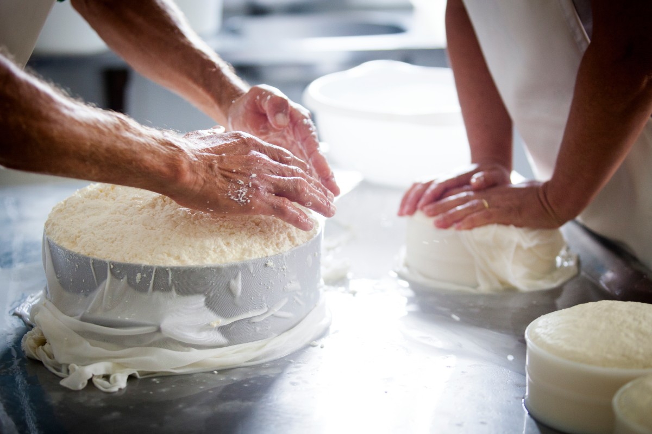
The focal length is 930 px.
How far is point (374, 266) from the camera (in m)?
1.550
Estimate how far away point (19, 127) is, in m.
1.043
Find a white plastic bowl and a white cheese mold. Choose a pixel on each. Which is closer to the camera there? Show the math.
White plastic bowl: at (390, 120), depth ≈ 176.2 cm
White cheese mold: at (171, 313), depth ≈ 118.8 cm
Compare the depths: 118.8 < 176.2
Closer: white cheese mold
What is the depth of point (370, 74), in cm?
209.0
